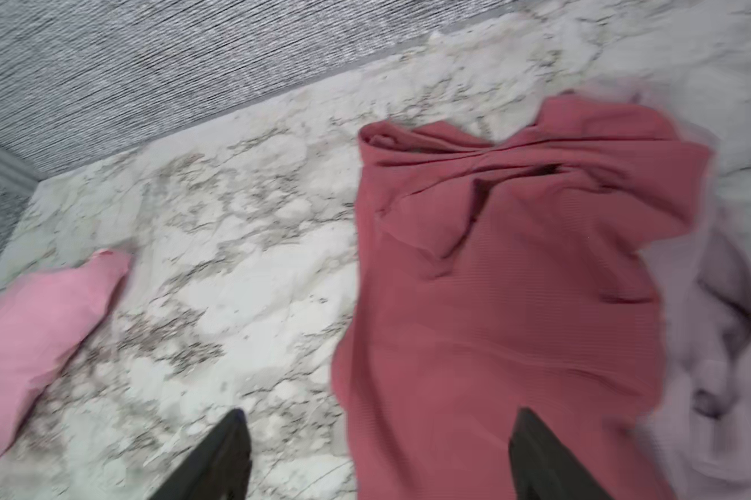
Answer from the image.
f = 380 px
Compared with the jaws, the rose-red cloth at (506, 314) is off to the right.
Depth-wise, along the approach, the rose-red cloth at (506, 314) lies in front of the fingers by 91 millimetres.
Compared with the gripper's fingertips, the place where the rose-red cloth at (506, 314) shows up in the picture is higher.
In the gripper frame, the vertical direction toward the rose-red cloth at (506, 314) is down.
